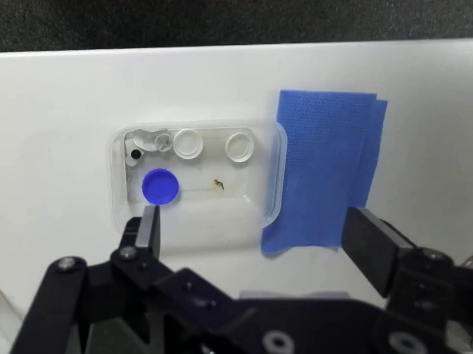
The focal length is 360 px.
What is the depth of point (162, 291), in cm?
9.2
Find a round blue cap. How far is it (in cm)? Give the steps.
Location: (160, 187)
Edges: (142, 190), (178, 183)
Size in pixels = √((178 - 142)² + (190 - 183)²) = 37 px
Real size ≈ 3.8 cm
Depth = focal length · real size / size in pixels = 360 · 3.8 / 37 = 37.0 cm
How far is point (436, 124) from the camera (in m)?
0.427
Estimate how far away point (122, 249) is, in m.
0.119
